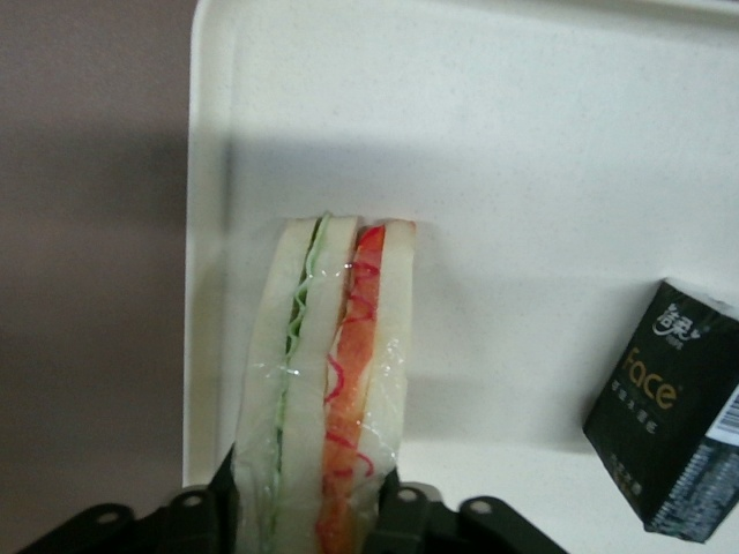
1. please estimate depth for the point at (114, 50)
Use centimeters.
15.9 cm
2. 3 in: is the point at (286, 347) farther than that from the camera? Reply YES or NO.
YES
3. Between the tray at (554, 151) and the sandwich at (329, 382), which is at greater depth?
the tray
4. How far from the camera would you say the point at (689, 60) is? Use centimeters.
15.2 cm
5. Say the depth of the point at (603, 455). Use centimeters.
17.8 cm
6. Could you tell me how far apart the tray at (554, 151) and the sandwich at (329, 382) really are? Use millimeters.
115 mm
